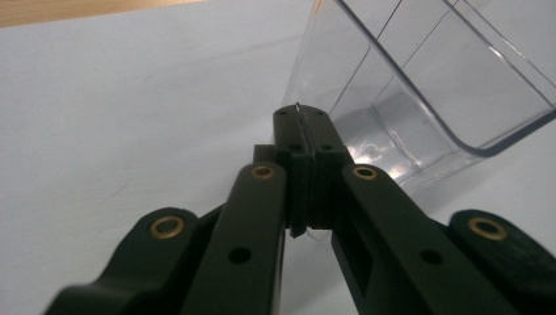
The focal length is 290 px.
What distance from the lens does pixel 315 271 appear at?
0.139 m

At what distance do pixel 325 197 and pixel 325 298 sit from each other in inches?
2.79

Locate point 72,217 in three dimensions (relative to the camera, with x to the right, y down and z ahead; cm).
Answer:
(-9.3, 2.7, 12.8)

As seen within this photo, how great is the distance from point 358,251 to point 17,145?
0.537 feet

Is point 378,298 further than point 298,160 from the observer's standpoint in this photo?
No

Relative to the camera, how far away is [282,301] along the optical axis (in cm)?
13.0

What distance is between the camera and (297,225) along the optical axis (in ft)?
0.296

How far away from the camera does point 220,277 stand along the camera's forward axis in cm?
5.0

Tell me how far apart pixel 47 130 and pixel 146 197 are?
63 millimetres

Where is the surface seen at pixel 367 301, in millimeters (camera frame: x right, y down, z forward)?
(21, 34, 67)

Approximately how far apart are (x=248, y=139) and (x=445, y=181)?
0.124m

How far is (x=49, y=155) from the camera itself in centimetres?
13.8

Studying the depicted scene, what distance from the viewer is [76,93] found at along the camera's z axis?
6.12 inches

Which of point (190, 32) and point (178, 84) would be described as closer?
point (178, 84)

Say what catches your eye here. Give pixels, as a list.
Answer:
- container [420, 84]

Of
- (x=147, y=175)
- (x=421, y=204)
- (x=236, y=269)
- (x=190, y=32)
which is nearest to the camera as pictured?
(x=236, y=269)

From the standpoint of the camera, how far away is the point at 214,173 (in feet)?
0.493

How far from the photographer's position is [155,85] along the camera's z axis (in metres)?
0.167
